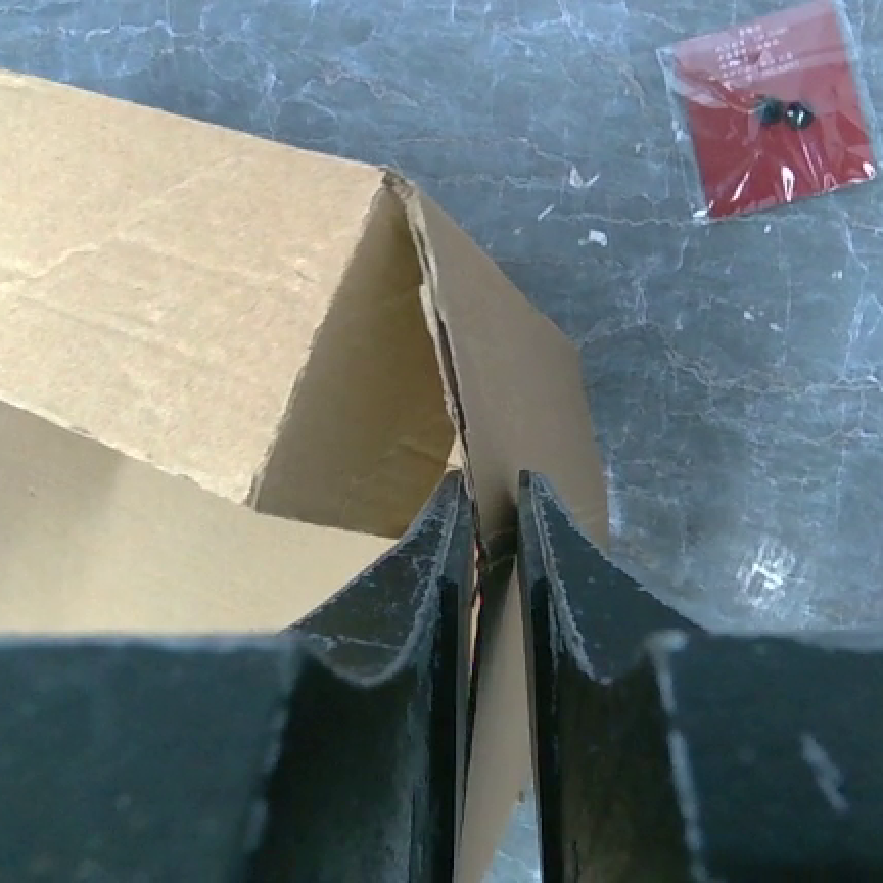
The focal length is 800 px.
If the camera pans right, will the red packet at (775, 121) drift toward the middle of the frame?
yes
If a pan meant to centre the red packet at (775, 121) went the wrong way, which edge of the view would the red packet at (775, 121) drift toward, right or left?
right
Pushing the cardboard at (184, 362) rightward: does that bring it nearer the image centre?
yes
